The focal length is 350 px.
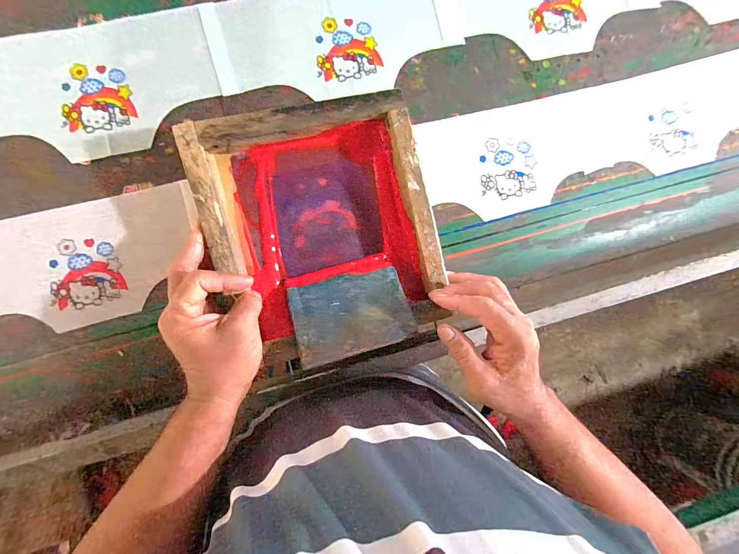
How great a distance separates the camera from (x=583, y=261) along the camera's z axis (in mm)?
471

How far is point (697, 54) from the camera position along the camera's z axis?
47.4cm

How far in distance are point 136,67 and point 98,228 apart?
0.629 feet

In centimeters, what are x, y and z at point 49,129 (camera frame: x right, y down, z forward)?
(-35.9, -16.6, 38.9)

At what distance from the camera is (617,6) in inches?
18.23

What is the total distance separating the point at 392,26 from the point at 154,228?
1.252 ft

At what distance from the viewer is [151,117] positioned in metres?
0.404

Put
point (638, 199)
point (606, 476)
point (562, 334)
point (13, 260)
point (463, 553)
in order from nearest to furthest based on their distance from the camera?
1. point (463, 553)
2. point (606, 476)
3. point (13, 260)
4. point (638, 199)
5. point (562, 334)

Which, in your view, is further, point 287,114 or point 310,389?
point 310,389

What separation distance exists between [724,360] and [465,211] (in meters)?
1.674

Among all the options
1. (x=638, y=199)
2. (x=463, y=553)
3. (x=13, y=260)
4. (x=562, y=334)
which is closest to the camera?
(x=463, y=553)

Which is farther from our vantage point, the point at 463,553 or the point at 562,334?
the point at 562,334

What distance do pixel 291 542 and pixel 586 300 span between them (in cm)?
44.5

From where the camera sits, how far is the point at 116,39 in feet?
1.317

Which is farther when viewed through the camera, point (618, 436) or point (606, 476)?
point (618, 436)

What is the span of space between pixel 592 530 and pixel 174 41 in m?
0.642

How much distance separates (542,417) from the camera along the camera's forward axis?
33.9 centimetres

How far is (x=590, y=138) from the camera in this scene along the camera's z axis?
0.457 metres

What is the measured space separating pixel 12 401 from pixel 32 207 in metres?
0.220

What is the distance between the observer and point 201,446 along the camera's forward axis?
32.0 cm

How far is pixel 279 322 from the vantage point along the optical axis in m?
0.397

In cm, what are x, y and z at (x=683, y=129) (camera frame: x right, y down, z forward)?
(42.2, -19.9, 46.5)

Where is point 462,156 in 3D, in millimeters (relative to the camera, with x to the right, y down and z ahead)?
(119, -153, 441)
